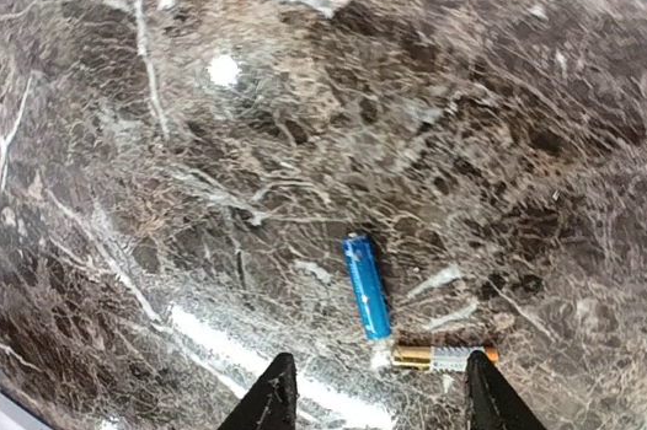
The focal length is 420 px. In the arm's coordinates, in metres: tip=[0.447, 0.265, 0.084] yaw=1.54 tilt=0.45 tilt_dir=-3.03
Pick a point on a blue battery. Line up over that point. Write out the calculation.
Blue battery: at (358, 254)
Going straight down, the gripper lands at: (392, 289)
Offset right in the picture ≈ -0.013 m
Offset up in the picture ≈ 0.017 m
Picture right, in the arm's axes = (cos(yaw), sin(yaw)) = (cos(1.54), sin(1.54)) = (0.031, 1.000)
Picture up, in the arm's axes = (-sin(yaw), cos(yaw)) = (-1.000, 0.031)
Move = offset right × picture right + offset up × picture up = -0.013 × (0.031, 1.000) + 0.017 × (-1.000, 0.031) = (-0.017, -0.012) m
Target = tip + move = (0.447, 0.265) + (-0.017, -0.012) = (0.430, 0.253) m
Distance to move = √((-0.017)² + (-0.012)²) = 0.021 m
Lined up already (within 0.02 m)? 0.021 ≥ 0.02, so no
